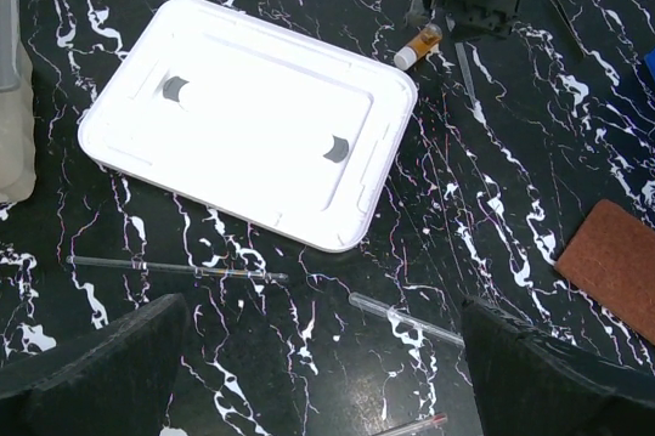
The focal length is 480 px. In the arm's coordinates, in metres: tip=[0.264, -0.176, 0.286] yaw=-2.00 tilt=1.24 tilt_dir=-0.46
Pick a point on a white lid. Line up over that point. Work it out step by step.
White lid: at (275, 125)
Going straight down, the gripper lands at: (298, 384)
Error right in the picture ≈ -0.031 m
Error up in the picture ≈ 0.253 m
Picture right, in the arm's axes = (cos(yaw), sin(yaw)) = (cos(-2.00), sin(-2.00)) = (-0.416, -0.909)
Picture up, in the arm's axes = (-sin(yaw), cos(yaw)) = (0.909, -0.416)
Move = error right × picture right + error up × picture up = -0.031 × (-0.416, -0.909) + 0.253 × (0.909, -0.416) = (0.243, -0.077) m
Goal = tip + move = (0.264, -0.176) + (0.243, -0.077) = (0.507, -0.253) m
Length of the move = √(0.243² + (-0.077)²) = 0.255 m
Already lined up (within 0.02 m)? 0.255 ≥ 0.02, so no
